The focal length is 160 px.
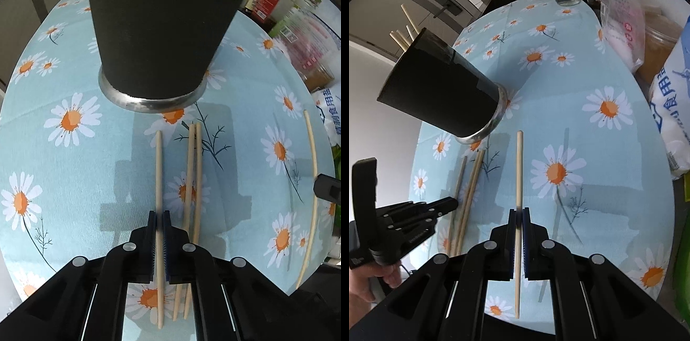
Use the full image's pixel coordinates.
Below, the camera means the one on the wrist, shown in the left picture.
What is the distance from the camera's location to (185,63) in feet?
0.32

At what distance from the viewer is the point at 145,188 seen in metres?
0.13

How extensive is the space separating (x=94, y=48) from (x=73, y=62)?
0.109ft

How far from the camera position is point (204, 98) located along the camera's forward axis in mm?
156

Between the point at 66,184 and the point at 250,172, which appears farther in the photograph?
the point at 250,172

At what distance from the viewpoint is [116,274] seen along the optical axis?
0.06m

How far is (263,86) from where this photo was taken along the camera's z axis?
0.18 metres

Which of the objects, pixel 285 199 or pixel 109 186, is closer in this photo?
pixel 109 186

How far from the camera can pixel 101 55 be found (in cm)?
9.6

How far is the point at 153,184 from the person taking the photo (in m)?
0.13

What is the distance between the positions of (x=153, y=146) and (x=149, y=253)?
0.09m

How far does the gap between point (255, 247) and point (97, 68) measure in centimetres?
25.9

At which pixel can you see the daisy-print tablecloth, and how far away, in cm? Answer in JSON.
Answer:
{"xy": [67, 167], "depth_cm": 12.2}

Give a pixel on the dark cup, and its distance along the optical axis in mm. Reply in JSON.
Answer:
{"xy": [159, 47], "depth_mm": 78}

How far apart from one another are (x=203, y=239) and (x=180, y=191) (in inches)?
1.88

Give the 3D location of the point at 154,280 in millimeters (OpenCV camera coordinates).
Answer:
(-13, 94, 116)

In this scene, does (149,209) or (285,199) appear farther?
(285,199)

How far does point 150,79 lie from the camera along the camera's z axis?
4.26 inches

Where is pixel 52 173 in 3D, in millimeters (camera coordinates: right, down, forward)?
(-106, 2, 118)
